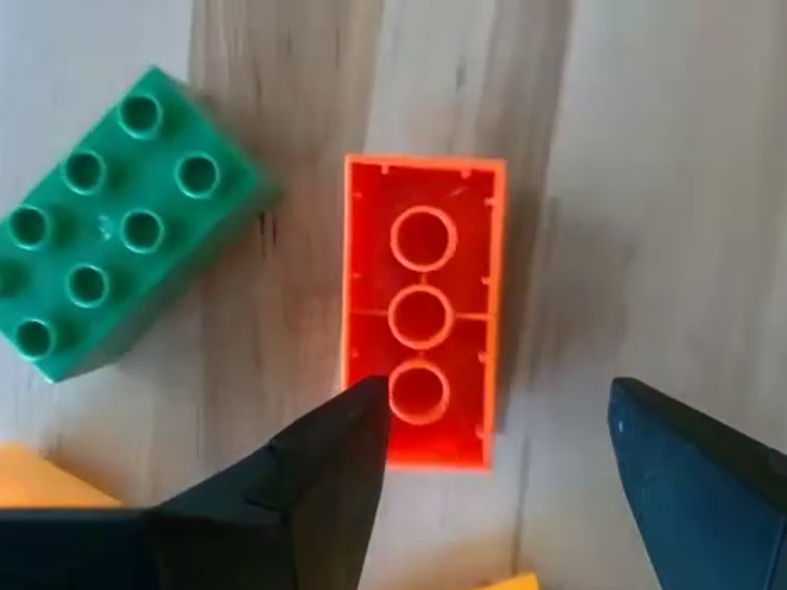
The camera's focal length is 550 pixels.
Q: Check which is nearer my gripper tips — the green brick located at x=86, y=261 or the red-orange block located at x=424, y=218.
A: the red-orange block
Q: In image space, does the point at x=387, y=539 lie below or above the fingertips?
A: below
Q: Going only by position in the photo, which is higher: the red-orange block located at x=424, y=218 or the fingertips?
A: the red-orange block located at x=424, y=218
